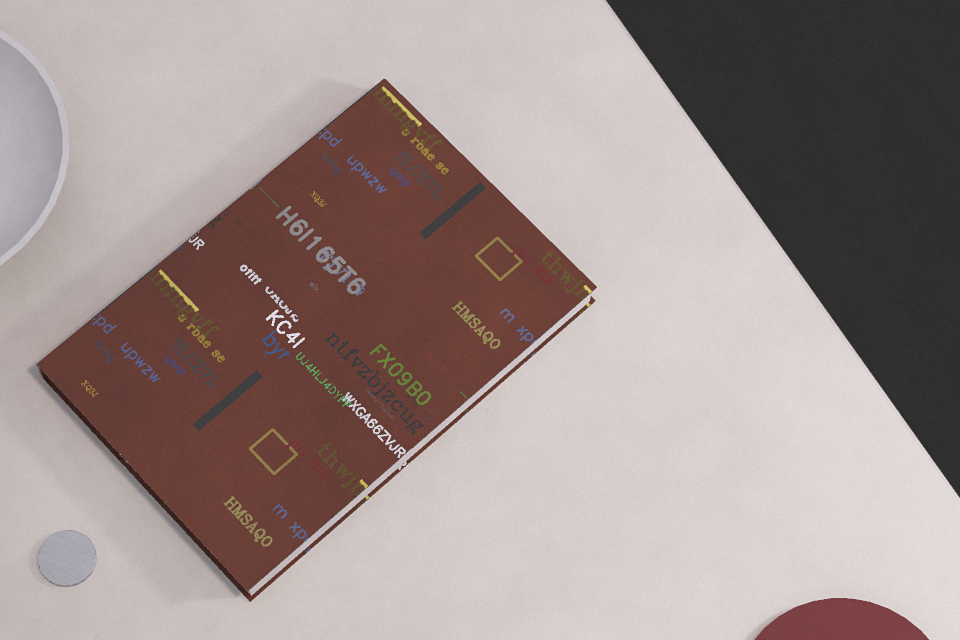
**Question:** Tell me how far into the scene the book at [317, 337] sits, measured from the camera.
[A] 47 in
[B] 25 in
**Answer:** A

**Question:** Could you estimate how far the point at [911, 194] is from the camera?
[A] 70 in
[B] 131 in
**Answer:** A

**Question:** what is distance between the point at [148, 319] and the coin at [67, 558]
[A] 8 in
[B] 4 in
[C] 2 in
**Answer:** B

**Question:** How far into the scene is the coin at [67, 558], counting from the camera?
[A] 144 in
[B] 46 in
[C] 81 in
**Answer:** B

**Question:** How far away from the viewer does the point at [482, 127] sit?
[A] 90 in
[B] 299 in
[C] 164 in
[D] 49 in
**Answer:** D

